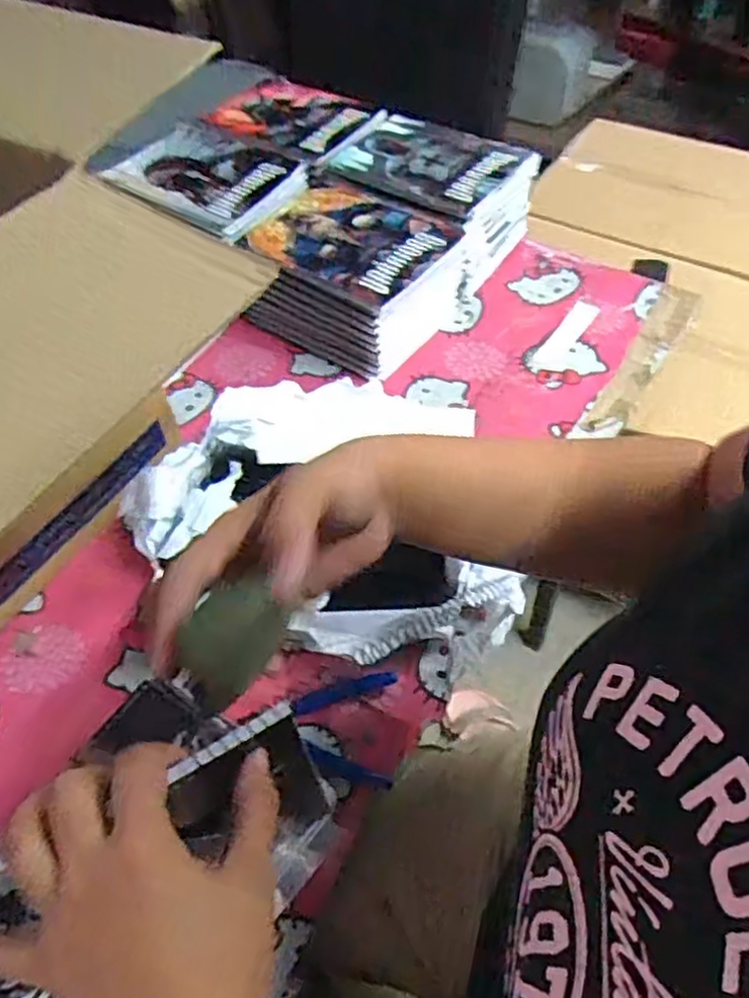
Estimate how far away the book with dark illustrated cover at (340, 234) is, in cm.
75.7
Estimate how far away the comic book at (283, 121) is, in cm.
89.9
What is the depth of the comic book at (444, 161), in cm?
82.9
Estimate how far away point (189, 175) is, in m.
0.816
